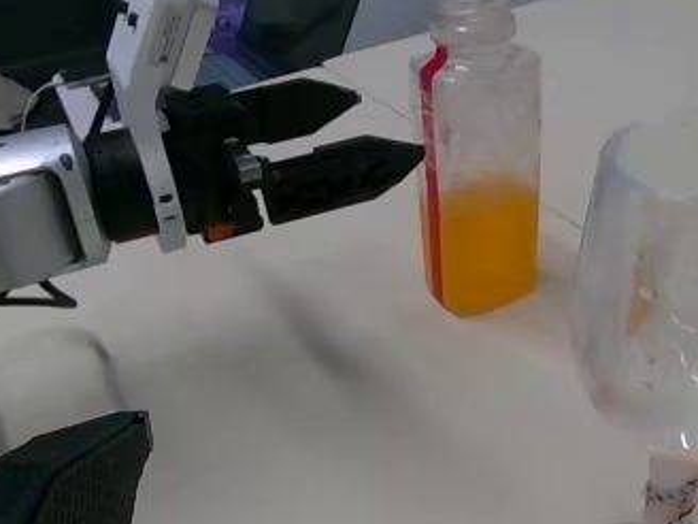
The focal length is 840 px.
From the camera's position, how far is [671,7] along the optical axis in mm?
811

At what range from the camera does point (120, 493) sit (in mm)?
88

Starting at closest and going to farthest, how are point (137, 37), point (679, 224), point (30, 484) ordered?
1. point (30, 484)
2. point (679, 224)
3. point (137, 37)

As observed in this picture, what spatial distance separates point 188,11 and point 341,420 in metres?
0.19

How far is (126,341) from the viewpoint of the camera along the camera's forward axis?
45.5 cm

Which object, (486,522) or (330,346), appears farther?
(330,346)

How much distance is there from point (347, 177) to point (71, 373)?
189 millimetres

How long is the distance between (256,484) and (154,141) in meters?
0.15

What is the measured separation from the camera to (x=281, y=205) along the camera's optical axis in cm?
36.1

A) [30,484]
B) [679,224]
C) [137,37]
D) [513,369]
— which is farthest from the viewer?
[513,369]

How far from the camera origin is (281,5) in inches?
44.88

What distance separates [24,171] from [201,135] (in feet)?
0.23

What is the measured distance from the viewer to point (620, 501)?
1.067ft

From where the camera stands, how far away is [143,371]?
0.43 meters

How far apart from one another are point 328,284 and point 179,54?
0.19 meters

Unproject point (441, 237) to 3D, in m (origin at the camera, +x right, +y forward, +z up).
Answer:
(0.046, 0.420, 0.011)

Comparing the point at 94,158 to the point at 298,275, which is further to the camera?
the point at 298,275

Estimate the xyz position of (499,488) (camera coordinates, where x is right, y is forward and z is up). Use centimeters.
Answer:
(6.2, 33.8, -9.4)

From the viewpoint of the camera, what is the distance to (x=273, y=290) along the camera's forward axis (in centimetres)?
48.1

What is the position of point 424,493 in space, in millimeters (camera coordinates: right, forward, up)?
(31, 341, -97)

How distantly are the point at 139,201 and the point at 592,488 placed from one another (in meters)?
0.22

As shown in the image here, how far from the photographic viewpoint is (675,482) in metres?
0.25
